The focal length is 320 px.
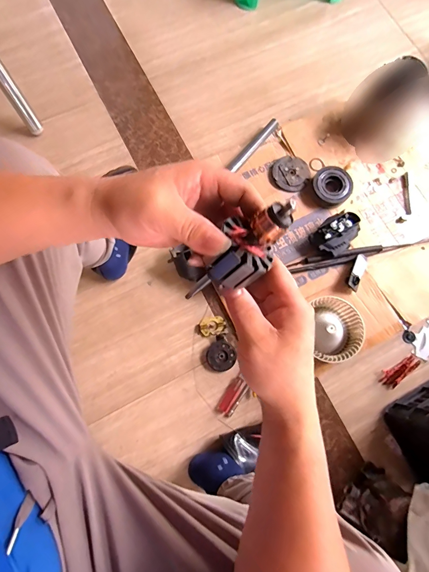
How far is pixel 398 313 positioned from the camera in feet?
2.56

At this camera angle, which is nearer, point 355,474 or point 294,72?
point 355,474

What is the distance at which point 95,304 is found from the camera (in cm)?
78.5

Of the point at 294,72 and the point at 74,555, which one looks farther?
the point at 294,72

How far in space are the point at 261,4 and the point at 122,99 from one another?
1.899 ft

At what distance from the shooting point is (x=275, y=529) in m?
0.24

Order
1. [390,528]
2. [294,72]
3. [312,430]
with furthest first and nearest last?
[294,72], [390,528], [312,430]

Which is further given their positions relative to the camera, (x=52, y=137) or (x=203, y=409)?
(x=52, y=137)

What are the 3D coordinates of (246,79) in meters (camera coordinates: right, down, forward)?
(0.097, -0.627, 0.965)

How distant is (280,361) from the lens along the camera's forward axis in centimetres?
24.2

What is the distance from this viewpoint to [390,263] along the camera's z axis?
0.82m

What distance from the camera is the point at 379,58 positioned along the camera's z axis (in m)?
0.98

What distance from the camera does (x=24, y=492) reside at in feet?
1.07

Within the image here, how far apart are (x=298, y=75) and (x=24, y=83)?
813mm

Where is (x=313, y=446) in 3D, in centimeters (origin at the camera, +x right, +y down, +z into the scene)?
(7.6, 12.4, 24.6)

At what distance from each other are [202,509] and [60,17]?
55.43 inches

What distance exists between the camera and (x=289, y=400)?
244 mm

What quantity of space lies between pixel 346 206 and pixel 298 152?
0.20m

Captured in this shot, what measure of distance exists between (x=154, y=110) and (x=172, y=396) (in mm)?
790

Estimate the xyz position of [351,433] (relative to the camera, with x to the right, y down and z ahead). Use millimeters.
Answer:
(321, 346, 745)

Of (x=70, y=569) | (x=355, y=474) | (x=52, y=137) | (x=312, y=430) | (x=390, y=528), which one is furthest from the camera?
(x=52, y=137)

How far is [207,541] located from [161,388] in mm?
426

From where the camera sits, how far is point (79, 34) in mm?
1026
